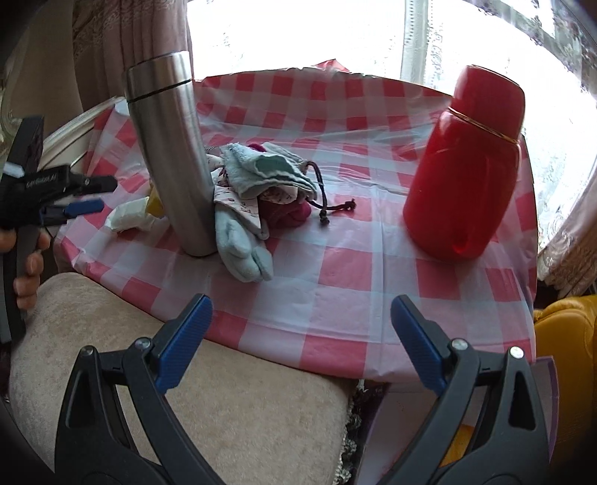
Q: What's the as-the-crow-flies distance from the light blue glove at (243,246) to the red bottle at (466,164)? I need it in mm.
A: Roughly 220 millimetres.
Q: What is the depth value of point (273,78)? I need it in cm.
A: Close to 52.7 centimetres.
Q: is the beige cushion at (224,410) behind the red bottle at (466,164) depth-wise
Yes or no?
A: No
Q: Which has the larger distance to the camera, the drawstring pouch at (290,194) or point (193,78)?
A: Point (193,78), I'd say.
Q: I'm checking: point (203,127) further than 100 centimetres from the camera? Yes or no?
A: No
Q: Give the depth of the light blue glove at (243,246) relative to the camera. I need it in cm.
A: I'd say 17.6 centimetres.
